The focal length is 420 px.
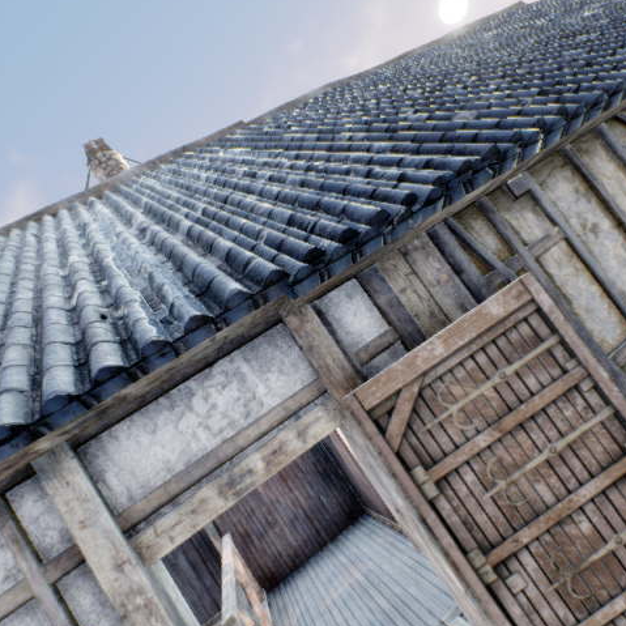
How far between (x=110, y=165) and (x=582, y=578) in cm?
986

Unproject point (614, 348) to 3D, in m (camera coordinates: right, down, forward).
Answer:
(1.98, 0.23, 2.76)

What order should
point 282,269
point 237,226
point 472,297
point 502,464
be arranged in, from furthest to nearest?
1. point 472,297
2. point 237,226
3. point 502,464
4. point 282,269

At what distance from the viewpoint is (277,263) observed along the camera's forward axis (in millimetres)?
1896

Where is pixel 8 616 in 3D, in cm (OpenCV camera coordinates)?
(-131, 130, 174)

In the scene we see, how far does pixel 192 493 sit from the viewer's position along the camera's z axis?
80.3 inches

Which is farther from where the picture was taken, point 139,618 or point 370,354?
point 370,354

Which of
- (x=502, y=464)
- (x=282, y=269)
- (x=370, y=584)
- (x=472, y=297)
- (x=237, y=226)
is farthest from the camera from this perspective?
(x=370, y=584)

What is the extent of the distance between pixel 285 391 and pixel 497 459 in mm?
1149

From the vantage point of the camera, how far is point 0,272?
326 centimetres

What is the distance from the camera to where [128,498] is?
198 centimetres

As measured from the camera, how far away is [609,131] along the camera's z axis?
324 centimetres

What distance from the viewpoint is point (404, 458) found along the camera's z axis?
84.3 inches

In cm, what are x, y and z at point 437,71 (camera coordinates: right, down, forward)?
(138, -268, 476)

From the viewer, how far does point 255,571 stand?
6.63 meters

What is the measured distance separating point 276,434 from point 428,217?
1.35m

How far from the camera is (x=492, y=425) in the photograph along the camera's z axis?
215 cm

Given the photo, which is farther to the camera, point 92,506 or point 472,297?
point 472,297

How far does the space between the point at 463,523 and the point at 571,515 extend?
54cm

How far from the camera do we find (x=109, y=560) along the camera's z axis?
1.84 meters

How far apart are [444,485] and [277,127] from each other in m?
4.34

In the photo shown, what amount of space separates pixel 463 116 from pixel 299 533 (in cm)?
658
